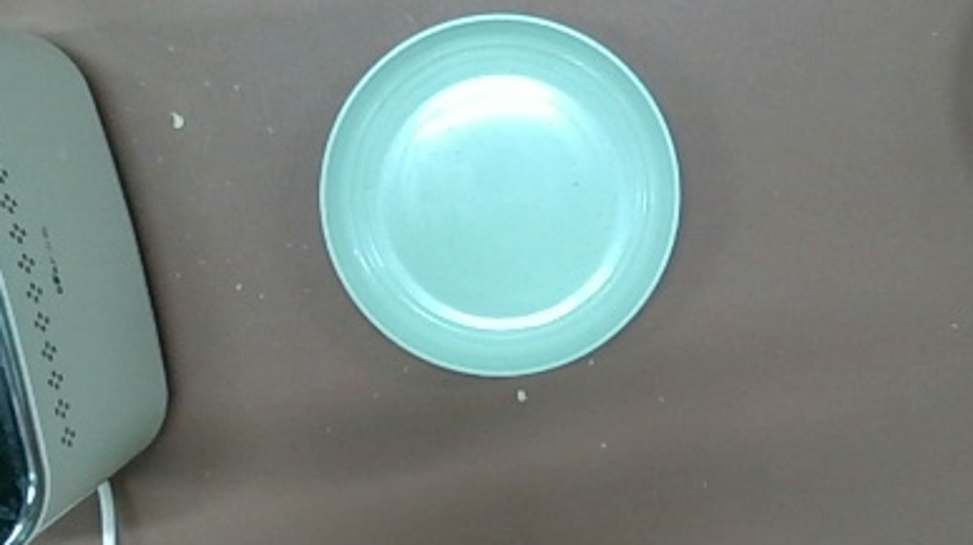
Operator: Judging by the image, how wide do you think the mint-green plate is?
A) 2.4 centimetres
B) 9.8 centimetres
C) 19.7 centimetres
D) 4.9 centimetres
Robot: C
